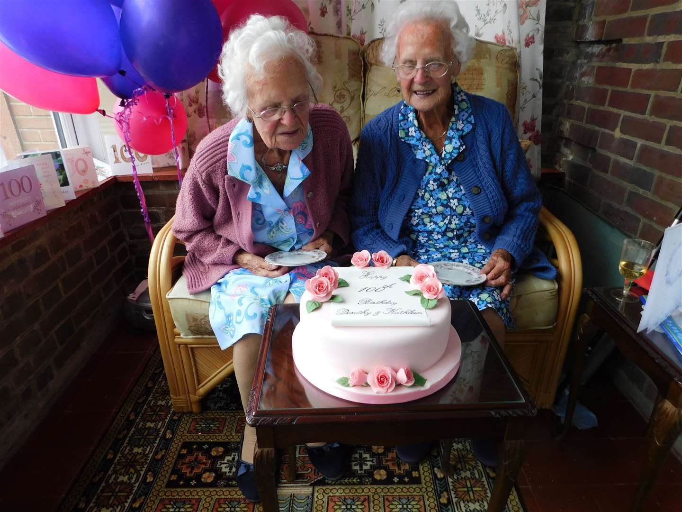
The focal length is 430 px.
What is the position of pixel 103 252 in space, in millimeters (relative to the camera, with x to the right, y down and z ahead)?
(-1175, -15, 2113)

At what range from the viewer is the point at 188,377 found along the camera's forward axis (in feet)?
5.30

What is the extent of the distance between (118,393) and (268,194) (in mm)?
1076

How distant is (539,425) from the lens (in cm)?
159

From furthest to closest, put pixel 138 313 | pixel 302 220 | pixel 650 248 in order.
pixel 138 313 > pixel 302 220 > pixel 650 248

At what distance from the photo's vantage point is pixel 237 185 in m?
1.45

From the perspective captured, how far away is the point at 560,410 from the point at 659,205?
836 mm

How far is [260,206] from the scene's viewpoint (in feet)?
4.87

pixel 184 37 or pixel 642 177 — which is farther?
pixel 642 177

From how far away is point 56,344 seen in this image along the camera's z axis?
1743 mm

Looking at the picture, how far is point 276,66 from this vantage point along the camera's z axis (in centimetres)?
122

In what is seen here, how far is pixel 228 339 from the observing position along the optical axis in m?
1.34

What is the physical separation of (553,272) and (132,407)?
1.67 metres

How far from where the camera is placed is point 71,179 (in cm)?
188

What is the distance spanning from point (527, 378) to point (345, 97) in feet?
4.67

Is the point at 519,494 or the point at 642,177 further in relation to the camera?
the point at 642,177

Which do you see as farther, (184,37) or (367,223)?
(367,223)

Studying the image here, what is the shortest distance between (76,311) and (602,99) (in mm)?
2488

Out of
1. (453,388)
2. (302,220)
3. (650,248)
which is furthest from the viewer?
(302,220)

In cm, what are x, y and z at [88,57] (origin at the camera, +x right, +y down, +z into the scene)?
(-76, -60, 129)

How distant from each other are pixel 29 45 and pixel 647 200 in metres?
2.06

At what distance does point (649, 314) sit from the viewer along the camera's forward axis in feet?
3.39

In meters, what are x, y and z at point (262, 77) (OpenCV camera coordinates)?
(-0.22, -0.51, 1.22)
